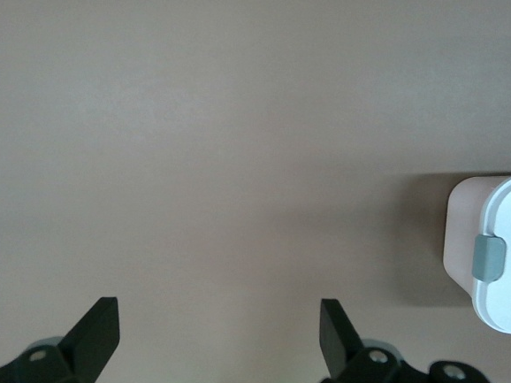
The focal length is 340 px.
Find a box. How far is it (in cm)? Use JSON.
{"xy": [490, 255], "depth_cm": 46.8}
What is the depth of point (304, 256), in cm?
64.6
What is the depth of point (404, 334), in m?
0.667
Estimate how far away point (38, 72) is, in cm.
60.4
